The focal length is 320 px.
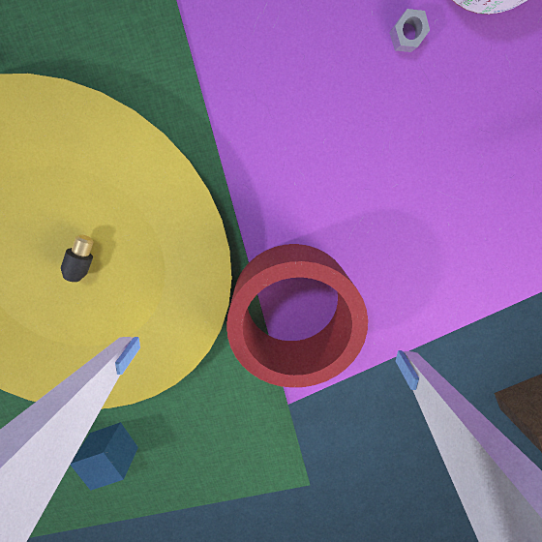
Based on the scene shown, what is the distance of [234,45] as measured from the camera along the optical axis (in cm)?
21.0

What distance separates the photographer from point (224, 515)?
1466mm

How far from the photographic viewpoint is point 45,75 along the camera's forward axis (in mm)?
213

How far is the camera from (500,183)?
0.240 meters

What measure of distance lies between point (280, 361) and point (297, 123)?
17.6 centimetres

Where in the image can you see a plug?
(77, 259)

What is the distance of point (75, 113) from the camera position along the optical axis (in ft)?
0.679

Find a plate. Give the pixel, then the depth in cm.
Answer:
[134, 230], 24.2 cm

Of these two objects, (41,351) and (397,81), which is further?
(41,351)

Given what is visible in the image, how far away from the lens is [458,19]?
20.7 centimetres

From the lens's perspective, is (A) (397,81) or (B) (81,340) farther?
(B) (81,340)

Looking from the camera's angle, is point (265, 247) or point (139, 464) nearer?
point (265, 247)

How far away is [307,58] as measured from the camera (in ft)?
0.699

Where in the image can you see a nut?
(419, 27)

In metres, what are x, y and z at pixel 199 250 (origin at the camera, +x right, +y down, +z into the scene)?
(-0.053, -0.016, 0.238)

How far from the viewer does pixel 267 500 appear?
144.0cm

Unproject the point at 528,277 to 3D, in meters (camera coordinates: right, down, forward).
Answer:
(0.214, 0.005, 0.264)

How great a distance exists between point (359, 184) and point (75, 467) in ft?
1.102

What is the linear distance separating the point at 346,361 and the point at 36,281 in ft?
0.816

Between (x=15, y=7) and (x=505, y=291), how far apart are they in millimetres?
408

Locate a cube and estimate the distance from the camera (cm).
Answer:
(105, 456), 27.3 cm
